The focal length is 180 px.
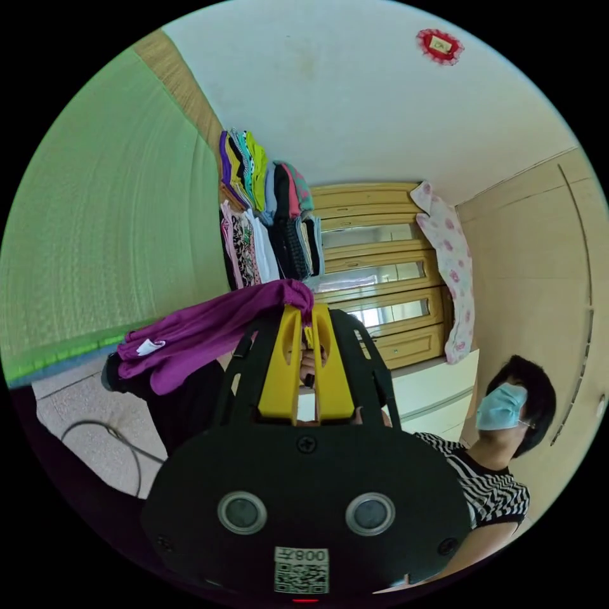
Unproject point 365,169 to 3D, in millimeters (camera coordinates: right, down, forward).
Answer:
(439, -1048, 1038)

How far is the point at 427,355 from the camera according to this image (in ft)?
4.49

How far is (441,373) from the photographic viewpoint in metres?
1.34

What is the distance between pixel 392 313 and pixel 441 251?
0.68m

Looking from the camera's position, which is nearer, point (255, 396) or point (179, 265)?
point (255, 396)

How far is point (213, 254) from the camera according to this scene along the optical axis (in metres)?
0.49

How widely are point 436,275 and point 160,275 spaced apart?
1.73 m

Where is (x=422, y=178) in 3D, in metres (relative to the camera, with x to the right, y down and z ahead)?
(1.005, -1.143, 1.088)

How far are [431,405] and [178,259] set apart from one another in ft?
7.10

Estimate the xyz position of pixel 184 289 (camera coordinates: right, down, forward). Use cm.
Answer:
(-27.7, -4.8, 34.8)

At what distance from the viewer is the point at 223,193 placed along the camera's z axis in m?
0.58

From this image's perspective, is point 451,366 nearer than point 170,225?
No

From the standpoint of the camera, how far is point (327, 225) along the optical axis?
1236mm

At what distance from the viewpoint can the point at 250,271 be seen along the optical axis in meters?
0.58

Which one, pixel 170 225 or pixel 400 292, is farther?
pixel 400 292

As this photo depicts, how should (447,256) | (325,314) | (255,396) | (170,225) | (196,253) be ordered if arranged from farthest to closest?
(447,256) > (196,253) > (170,225) > (325,314) > (255,396)

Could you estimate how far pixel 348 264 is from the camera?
128.6 cm

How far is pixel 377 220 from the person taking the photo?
3.999ft

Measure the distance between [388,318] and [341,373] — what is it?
143.6 cm

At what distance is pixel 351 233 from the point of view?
1.26m

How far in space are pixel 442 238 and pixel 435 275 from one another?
1.051 ft

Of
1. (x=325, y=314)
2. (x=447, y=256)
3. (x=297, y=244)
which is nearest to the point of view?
(x=325, y=314)

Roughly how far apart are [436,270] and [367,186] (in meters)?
0.91
